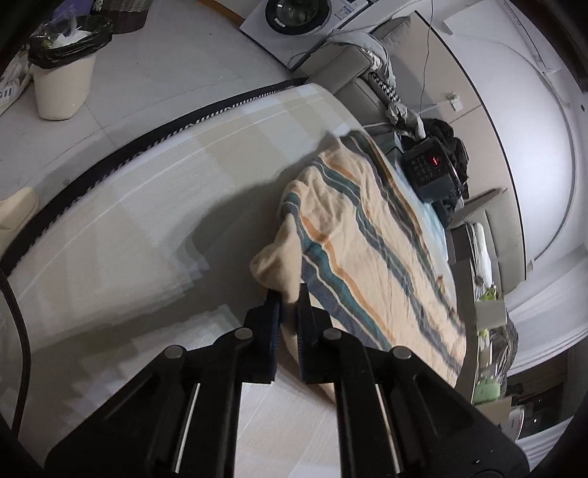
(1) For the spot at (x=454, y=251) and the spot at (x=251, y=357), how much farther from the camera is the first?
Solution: 191.3 cm
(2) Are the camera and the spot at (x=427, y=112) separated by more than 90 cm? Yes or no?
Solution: yes
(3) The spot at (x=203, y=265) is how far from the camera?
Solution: 13.5 cm
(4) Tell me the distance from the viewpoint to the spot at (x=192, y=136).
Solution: 15.9 cm
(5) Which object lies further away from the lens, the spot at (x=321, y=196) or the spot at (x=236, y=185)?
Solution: the spot at (x=321, y=196)
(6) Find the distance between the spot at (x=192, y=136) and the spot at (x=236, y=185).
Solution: 5.7 cm
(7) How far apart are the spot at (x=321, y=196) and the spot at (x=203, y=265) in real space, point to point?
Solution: 11.8 cm
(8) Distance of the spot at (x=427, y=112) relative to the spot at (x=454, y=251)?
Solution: 151.7 cm
